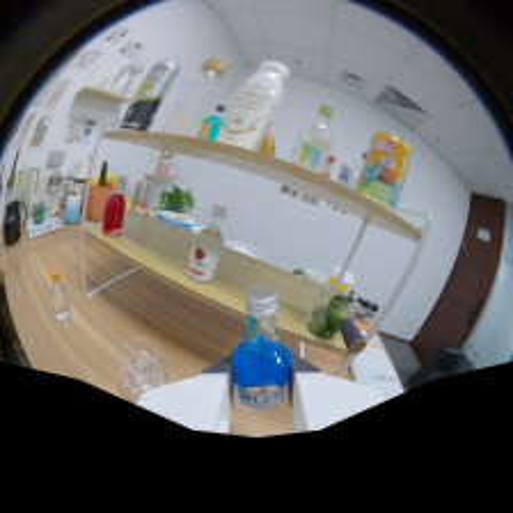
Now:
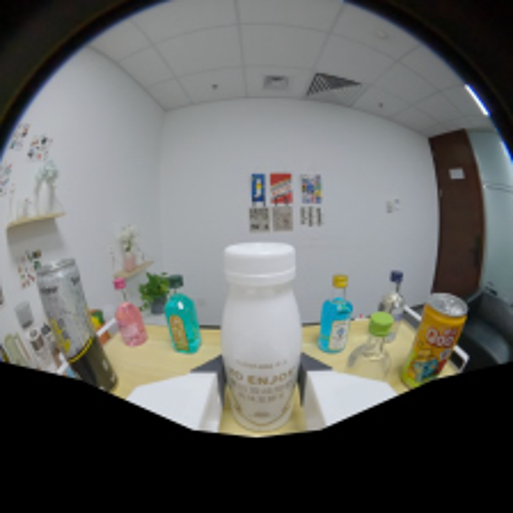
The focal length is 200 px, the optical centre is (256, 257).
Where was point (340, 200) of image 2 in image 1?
hidden
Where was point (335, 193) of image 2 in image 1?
hidden
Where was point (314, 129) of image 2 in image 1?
[372, 132]
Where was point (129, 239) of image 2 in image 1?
[172, 151]
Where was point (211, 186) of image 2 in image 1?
hidden
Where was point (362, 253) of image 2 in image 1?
[371, 258]
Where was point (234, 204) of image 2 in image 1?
hidden
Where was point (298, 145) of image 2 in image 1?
[352, 138]
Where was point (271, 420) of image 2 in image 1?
[239, 128]
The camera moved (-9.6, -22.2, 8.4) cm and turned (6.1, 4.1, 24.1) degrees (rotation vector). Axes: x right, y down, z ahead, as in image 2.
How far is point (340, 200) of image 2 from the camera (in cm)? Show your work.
Same point in image 1: hidden, so can't triangulate
Estimated depth ≈ 183.7 cm
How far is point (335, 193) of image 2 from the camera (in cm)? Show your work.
Same point in image 1: hidden, so can't triangulate
Estimated depth ≈ 182.4 cm
